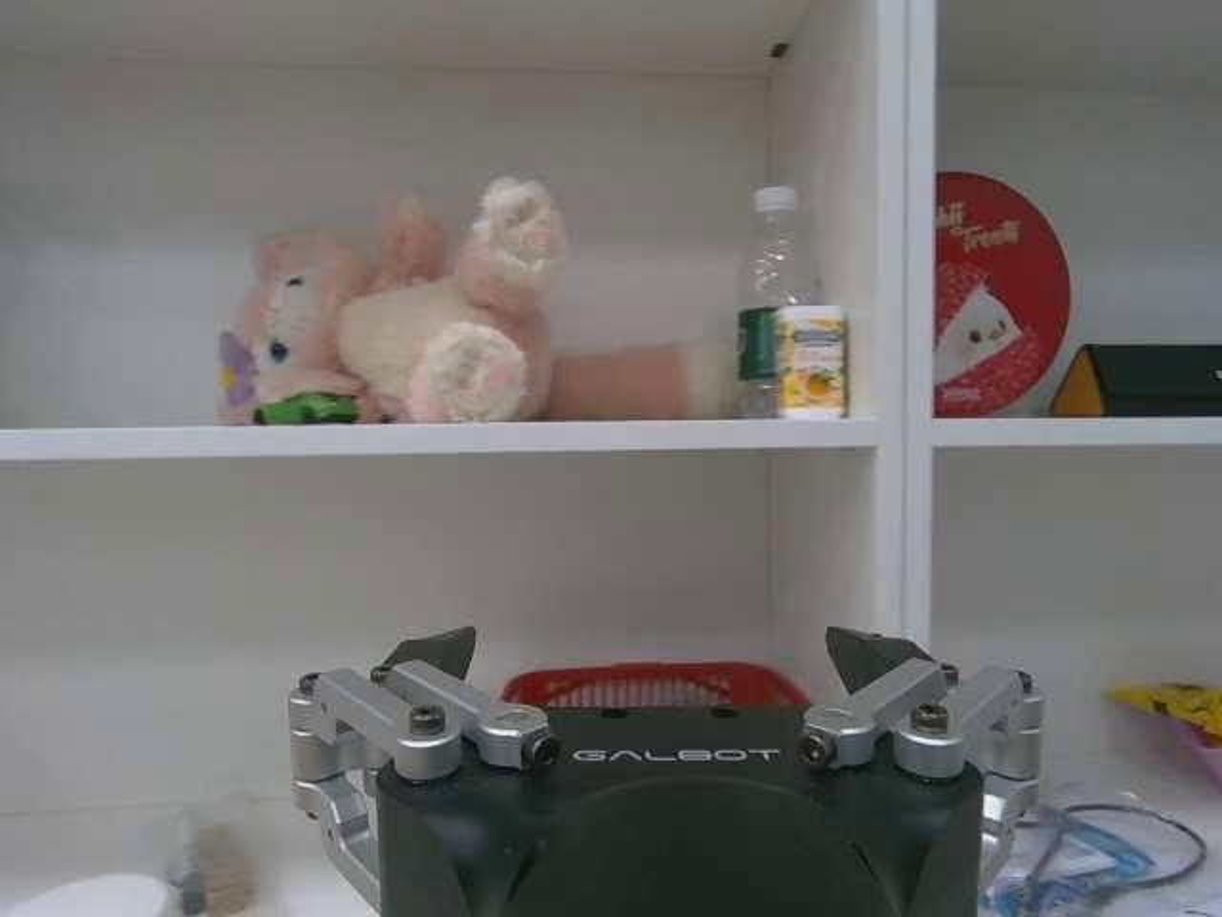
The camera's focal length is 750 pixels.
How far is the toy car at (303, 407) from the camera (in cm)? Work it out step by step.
Actual size ≈ 7.3 cm
Opposite edges: (258, 407), (358, 407)
Apparent size = 358 - 258 = 100 px
Distance from the camera = focal length × actual size / apparent size = 750 × 7.3 / 100 = 54.8 cm
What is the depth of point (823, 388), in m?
0.523
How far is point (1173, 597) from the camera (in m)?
0.773
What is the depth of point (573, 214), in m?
0.691
